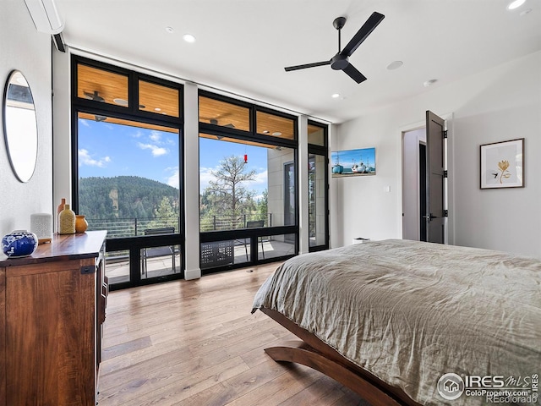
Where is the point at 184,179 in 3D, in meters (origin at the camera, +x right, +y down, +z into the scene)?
(-1.29, -0.35, 3.60)

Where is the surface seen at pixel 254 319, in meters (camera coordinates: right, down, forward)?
(-0.16, 1.16, 2.39)

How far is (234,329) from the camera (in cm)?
219

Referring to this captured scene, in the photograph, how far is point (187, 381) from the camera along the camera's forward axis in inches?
61.2

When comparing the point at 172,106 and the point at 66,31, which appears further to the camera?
the point at 172,106

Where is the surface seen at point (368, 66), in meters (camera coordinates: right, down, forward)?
(1.31, -1.81, 3.18)

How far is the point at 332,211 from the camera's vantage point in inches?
215

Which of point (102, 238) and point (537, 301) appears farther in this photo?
point (102, 238)

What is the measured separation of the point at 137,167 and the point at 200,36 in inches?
75.9

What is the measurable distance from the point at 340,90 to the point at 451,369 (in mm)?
3872

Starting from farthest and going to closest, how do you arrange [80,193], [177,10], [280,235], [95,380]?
[280,235] > [80,193] > [177,10] > [95,380]

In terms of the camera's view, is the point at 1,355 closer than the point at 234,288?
Yes

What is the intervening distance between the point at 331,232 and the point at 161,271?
3.60 metres

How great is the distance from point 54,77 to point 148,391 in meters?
3.34

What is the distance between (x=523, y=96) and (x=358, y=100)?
209 centimetres

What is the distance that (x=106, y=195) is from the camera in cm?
319

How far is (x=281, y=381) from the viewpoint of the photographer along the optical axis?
1.55 m

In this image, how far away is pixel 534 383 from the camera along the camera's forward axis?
0.72 metres

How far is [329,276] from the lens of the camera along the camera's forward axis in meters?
1.44

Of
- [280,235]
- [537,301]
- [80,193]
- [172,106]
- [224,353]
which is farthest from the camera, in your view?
[280,235]

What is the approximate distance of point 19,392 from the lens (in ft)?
3.72

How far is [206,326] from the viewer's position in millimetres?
2246

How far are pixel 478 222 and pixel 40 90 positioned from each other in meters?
5.26
